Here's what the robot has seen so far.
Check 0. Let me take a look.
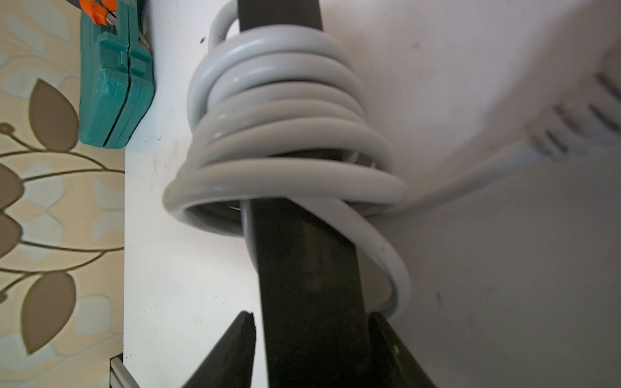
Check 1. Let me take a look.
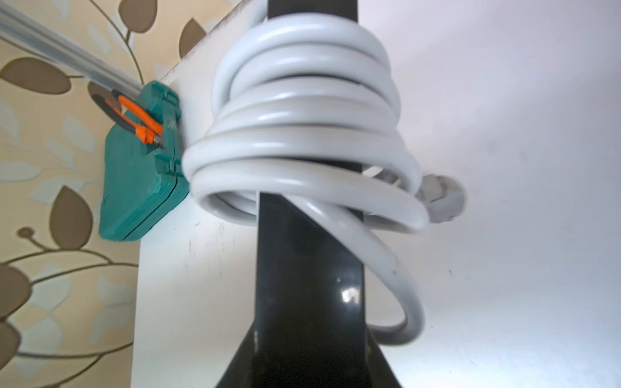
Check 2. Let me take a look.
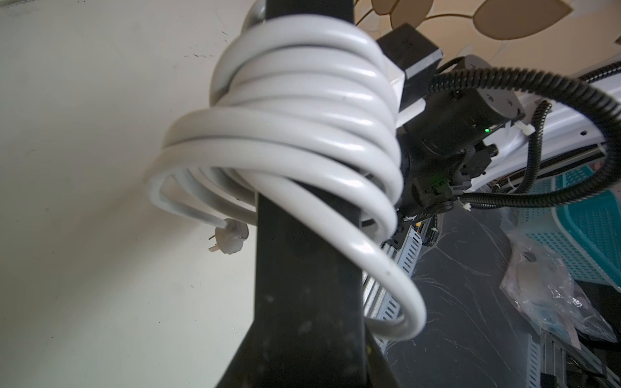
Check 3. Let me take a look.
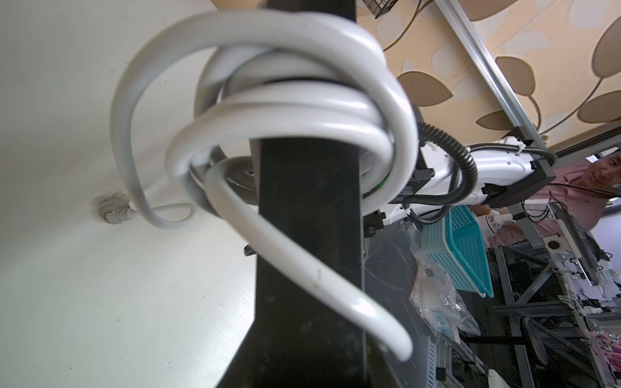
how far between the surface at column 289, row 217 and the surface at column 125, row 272 0.360 m
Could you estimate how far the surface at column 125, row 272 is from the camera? 0.311 m
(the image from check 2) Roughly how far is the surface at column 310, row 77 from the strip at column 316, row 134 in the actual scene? 0.015 m
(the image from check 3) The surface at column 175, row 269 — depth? 0.349 m
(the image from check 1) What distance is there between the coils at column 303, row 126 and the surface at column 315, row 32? 0.027 m
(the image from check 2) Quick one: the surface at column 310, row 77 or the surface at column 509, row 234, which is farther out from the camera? the surface at column 509, row 234
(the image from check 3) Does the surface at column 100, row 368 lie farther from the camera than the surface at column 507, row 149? no
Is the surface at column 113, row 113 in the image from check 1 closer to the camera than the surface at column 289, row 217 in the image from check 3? no
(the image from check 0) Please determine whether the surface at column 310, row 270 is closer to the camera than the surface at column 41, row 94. yes
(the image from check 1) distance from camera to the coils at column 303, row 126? 0.064 m
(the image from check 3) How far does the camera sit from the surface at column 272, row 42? 0.064 m
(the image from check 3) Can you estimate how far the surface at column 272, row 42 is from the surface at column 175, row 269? 0.377 m
